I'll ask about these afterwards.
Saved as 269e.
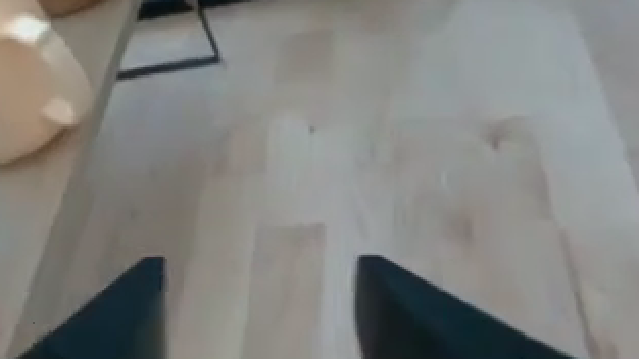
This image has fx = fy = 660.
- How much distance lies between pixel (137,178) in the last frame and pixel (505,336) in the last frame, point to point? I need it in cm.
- 47.2 centimeters
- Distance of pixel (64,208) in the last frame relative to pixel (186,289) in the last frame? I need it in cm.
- 15.0 centimeters
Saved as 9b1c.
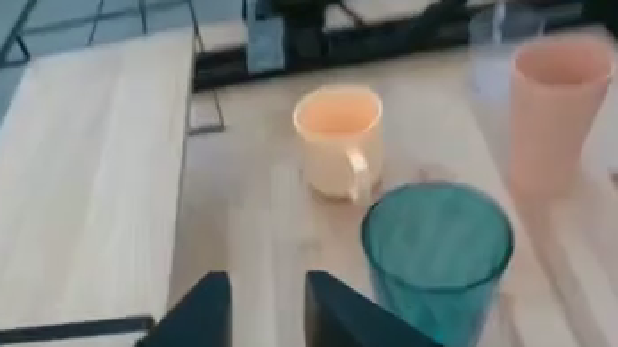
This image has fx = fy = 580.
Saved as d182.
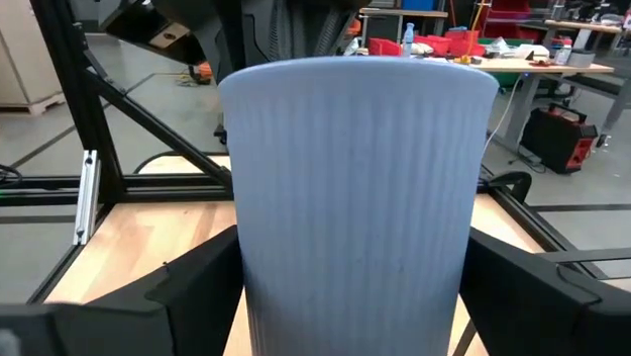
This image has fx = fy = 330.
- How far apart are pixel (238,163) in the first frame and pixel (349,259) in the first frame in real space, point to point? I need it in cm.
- 12.9 centimeters
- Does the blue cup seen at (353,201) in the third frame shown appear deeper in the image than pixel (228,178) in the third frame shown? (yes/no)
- no
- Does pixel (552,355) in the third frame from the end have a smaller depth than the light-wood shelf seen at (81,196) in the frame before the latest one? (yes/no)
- yes
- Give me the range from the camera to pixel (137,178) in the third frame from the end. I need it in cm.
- 52.2 centimeters
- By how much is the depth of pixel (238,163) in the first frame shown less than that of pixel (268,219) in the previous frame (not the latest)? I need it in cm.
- 10.1 centimeters
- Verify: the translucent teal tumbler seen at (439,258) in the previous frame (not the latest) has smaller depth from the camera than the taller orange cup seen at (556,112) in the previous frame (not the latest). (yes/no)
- yes
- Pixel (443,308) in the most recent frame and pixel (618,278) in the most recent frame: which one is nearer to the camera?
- pixel (443,308) in the most recent frame
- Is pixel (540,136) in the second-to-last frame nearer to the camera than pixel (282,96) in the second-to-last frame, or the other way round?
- pixel (540,136) in the second-to-last frame
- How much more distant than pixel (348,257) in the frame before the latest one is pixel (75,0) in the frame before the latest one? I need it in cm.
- 264.8 centimeters
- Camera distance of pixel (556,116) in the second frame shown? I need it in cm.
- 52.4 centimeters
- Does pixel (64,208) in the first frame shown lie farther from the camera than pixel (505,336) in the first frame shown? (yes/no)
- yes
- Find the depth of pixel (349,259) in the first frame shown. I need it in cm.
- 43.5 centimeters
